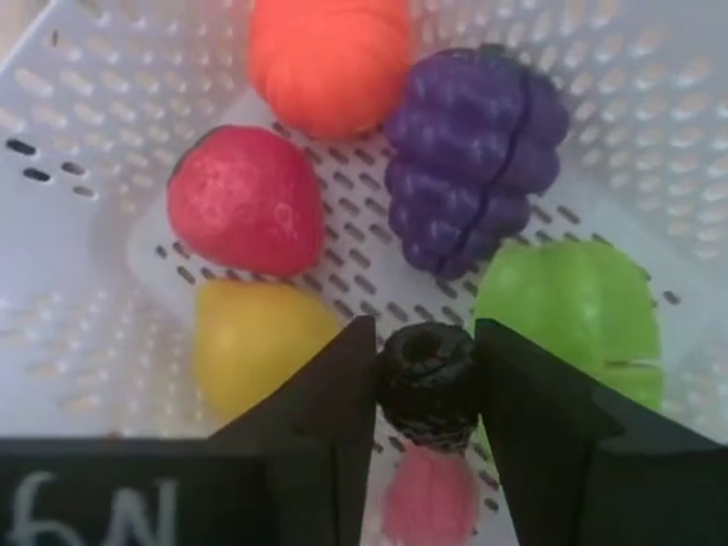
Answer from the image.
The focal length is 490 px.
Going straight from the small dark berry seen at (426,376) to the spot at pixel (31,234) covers 5 inches.
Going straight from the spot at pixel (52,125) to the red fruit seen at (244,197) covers 2 inches.
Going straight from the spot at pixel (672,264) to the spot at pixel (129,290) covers 7 inches.
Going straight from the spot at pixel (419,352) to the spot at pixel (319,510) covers 2 inches.
